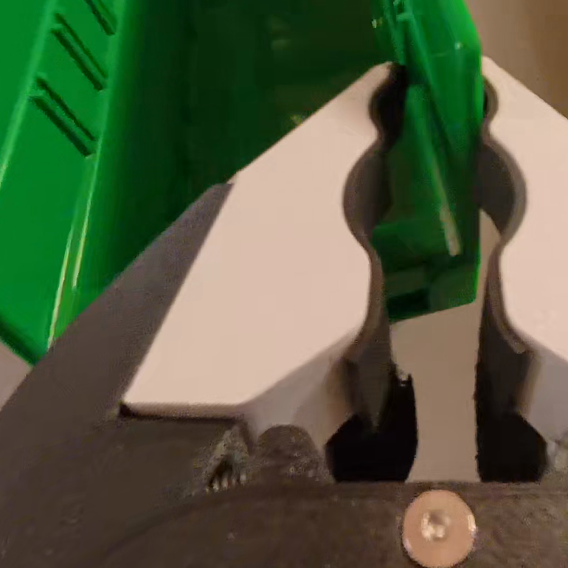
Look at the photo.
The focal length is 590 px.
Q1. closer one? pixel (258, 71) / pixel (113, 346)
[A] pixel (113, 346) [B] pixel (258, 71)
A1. A

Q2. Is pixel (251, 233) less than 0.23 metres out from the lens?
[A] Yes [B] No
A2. A

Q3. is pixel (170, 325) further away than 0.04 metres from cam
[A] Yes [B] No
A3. A

